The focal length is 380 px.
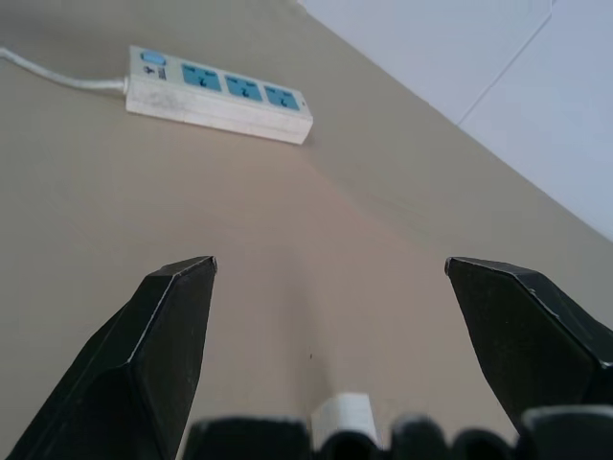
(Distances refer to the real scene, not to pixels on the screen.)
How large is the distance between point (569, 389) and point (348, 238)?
30.1 centimetres

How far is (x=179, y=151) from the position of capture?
33.2 cm

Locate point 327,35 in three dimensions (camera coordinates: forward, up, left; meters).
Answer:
(0.731, 0.371, -0.047)

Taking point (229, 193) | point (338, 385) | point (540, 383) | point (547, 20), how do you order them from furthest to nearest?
point (547, 20) > point (229, 193) > point (338, 385) > point (540, 383)

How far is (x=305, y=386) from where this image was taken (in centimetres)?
24.4

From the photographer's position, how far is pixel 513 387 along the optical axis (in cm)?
7.5

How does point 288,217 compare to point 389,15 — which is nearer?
point 288,217

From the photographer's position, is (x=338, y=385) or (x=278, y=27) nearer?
(x=338, y=385)

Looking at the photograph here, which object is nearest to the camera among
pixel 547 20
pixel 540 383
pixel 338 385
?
pixel 540 383

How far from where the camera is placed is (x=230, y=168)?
348mm

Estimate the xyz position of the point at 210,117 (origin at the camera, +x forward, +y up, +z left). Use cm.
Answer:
(36.3, 10.6, 8.8)

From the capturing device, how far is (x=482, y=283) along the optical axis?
0.086 m

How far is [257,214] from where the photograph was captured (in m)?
0.327

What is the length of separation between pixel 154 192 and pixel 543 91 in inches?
25.16

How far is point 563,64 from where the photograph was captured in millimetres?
594

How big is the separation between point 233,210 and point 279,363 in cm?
13.2

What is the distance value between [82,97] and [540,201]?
0.711 meters

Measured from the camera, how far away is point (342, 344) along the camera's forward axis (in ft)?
0.909

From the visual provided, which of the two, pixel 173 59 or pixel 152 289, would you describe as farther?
pixel 173 59

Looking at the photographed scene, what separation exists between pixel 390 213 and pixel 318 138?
12.5 cm

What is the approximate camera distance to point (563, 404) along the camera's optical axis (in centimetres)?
6.2

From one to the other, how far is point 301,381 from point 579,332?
20.6cm

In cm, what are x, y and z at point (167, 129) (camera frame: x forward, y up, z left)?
(34.3, 8.9, 12.2)
